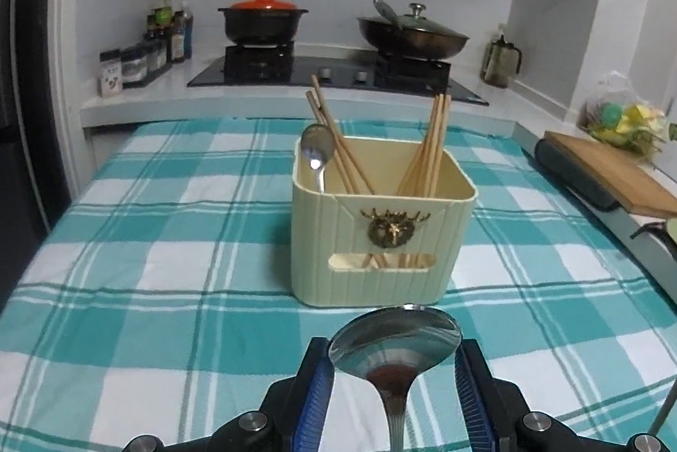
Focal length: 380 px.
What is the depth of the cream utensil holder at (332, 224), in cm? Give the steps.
Real size: about 15.3 cm
Edge pixels: (292, 222), (468, 222)
Apparent size = 468 - 292 = 176 px
Distance from the camera = focal length * real size / apparent size = 380 * 15.3 / 176 = 33.0 cm
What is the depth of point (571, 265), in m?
0.49
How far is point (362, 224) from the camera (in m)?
0.31
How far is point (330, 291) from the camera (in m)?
0.35
